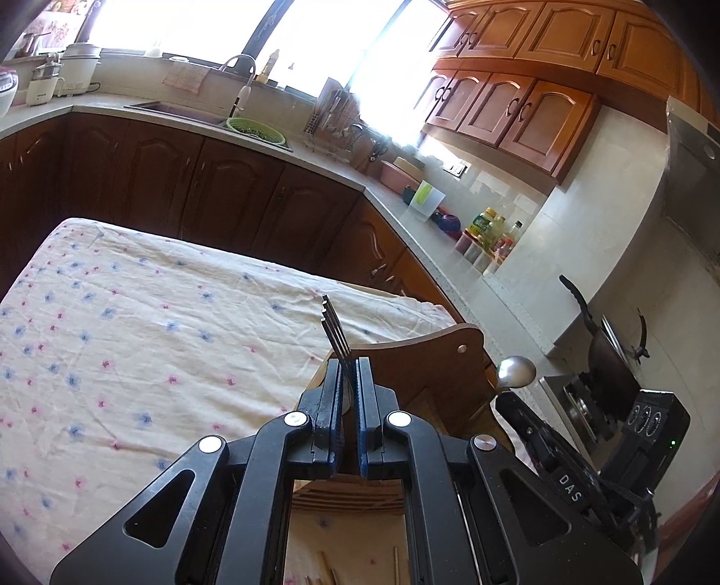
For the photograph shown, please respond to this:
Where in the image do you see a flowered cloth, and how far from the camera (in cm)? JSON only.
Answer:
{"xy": [135, 338], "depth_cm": 21.8}

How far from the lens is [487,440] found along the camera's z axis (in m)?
0.066

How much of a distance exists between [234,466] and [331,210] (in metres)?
1.218

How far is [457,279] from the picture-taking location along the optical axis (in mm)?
730

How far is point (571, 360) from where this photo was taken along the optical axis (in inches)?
26.75

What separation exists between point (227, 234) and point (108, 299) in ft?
3.225

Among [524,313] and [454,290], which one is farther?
[524,313]

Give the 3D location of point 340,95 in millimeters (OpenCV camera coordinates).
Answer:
(-29, -1026, 1157)

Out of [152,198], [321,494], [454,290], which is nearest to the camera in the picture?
[321,494]

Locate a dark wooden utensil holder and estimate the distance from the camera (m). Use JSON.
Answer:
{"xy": [432, 360], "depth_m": 0.160}

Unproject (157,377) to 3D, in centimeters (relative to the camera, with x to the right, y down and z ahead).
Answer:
(-17.4, 7.6, 20.5)

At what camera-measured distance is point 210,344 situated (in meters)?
0.267

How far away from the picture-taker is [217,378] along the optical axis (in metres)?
0.242

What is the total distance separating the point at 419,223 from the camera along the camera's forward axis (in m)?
1.083

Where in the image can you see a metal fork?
(335, 329)

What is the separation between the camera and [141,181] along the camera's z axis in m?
0.844

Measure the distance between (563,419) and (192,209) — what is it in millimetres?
1400

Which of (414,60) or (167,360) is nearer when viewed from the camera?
(167,360)

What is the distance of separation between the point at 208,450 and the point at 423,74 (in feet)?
6.721

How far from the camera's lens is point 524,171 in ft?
2.922
